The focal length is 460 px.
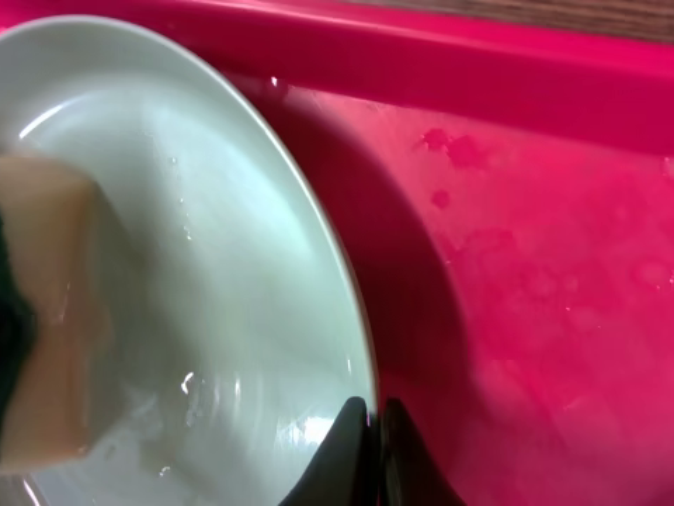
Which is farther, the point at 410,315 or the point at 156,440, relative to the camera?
the point at 156,440

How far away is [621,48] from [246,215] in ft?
0.292

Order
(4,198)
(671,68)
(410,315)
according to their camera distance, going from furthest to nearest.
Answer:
(4,198)
(410,315)
(671,68)

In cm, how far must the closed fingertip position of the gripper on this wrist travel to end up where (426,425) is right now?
2.0

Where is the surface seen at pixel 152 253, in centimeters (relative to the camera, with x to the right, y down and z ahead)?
(-5.3, 0.0, 13.6)

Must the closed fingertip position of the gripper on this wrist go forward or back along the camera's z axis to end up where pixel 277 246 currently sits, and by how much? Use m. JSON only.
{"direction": "forward", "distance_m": 0.022}

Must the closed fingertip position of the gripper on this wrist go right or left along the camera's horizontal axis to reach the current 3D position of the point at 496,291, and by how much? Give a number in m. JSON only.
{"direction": "right", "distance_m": 0.028}

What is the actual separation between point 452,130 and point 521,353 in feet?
0.170

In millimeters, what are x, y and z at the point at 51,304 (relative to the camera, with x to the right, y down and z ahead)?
(-86, 16, 145)

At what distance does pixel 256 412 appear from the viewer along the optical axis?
0.409ft

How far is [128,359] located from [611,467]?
0.133 metres

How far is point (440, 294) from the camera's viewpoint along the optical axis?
0.104 metres

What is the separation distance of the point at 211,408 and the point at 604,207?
11.3cm

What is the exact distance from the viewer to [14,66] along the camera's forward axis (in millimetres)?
135

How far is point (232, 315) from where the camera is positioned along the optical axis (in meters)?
0.126

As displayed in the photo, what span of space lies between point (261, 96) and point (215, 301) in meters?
0.056

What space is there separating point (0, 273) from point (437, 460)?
129mm

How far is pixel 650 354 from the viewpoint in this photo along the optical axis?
87 millimetres

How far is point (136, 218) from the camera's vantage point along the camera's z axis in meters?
0.137

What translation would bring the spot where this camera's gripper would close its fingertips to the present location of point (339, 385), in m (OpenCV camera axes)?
(-0.007, -0.002, 0.016)

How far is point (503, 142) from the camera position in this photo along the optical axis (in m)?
0.096

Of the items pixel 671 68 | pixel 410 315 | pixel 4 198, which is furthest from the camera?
pixel 4 198

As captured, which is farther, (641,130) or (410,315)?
(410,315)

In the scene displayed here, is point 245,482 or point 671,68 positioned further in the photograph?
point 245,482

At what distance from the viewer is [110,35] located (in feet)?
0.393

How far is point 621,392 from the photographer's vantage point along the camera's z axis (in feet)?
0.293

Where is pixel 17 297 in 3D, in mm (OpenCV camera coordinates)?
(-92, 13, 139)
